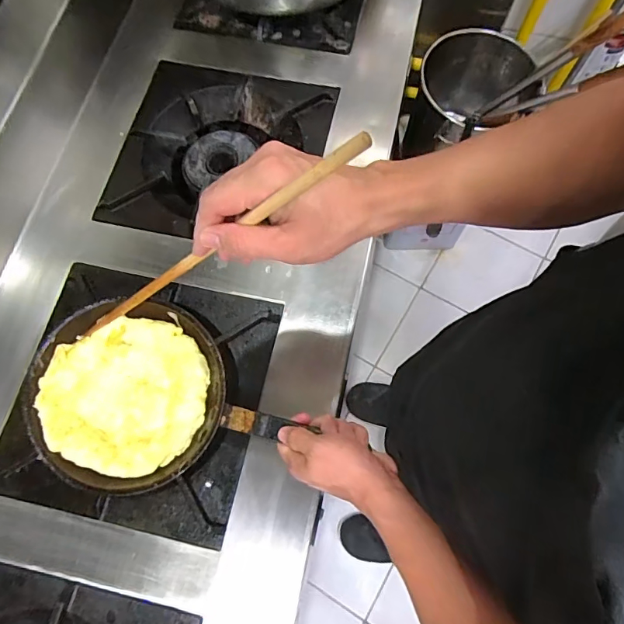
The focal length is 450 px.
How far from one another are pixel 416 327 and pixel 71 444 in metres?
1.12

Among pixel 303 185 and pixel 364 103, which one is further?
pixel 364 103

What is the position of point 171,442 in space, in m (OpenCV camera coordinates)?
(-0.158, 0.146, 0.507)

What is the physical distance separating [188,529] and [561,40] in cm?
123.1

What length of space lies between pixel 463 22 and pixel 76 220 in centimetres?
100.6

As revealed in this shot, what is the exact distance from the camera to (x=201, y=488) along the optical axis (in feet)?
1.73

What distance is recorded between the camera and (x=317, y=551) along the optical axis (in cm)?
127.4

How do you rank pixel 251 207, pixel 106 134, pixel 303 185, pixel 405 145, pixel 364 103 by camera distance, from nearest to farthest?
1. pixel 303 185
2. pixel 251 207
3. pixel 106 134
4. pixel 364 103
5. pixel 405 145

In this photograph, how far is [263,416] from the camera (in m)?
0.50

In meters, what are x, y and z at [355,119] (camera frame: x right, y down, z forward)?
(0.101, -0.442, 1.041)

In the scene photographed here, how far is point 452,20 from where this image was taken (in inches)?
42.73

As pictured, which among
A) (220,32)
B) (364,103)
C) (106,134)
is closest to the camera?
(220,32)

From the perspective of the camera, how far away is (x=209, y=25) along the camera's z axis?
0.74 m

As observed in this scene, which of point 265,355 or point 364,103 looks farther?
point 364,103

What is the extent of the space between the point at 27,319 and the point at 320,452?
73.6 cm

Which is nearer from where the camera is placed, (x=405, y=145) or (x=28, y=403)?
(x=28, y=403)

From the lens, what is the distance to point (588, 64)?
1282 mm

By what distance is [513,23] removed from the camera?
1.03 meters

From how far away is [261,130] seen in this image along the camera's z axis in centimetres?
74.6

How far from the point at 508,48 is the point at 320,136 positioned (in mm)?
656

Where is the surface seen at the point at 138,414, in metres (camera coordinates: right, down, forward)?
(-0.195, 0.115, 0.509)

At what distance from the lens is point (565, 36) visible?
104.6 centimetres

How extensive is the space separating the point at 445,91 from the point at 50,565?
4.525 feet
